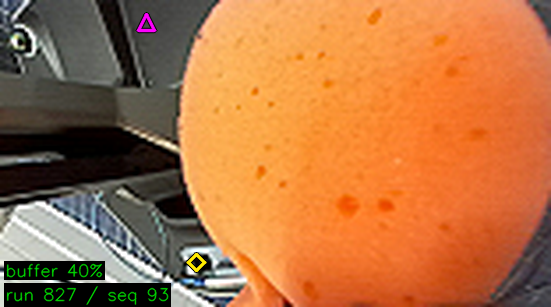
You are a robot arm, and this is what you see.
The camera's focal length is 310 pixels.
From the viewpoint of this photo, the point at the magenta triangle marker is 43.7cm away.
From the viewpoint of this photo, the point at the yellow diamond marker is 47.3cm away.
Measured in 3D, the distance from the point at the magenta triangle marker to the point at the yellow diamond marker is 36.6cm.
